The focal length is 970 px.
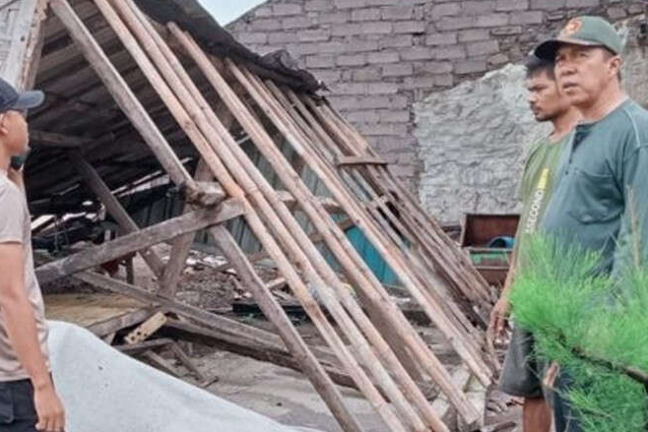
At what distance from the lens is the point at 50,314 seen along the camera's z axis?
22.2ft

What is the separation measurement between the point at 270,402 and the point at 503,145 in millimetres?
7593

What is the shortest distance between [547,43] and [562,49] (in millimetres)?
89

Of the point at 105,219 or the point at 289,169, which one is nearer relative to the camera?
the point at 289,169

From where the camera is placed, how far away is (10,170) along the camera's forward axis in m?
3.22

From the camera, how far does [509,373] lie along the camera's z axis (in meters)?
3.49

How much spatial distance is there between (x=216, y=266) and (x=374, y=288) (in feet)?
17.4

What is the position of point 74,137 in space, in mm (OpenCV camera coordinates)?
(-1861, -590, 7117)

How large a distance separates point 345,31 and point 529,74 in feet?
32.2

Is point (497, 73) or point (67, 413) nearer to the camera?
point (67, 413)

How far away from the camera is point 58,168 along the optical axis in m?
7.69

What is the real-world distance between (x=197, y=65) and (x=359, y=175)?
2.55m

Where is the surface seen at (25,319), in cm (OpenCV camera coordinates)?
(-81, 28, 258)

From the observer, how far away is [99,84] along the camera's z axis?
21.1 feet

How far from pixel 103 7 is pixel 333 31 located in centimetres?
854

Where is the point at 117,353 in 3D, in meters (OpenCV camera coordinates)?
(-0.84, 0.56, 3.90)

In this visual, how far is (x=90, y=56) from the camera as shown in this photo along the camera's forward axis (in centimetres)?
476

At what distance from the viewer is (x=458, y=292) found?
8430 millimetres

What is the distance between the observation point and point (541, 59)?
11.6 feet

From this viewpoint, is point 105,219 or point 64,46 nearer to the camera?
point 64,46

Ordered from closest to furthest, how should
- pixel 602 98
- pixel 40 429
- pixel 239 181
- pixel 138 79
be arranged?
1. pixel 40 429
2. pixel 602 98
3. pixel 239 181
4. pixel 138 79

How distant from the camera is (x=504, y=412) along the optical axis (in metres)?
6.02

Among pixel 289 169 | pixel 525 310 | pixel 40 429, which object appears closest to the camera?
pixel 525 310
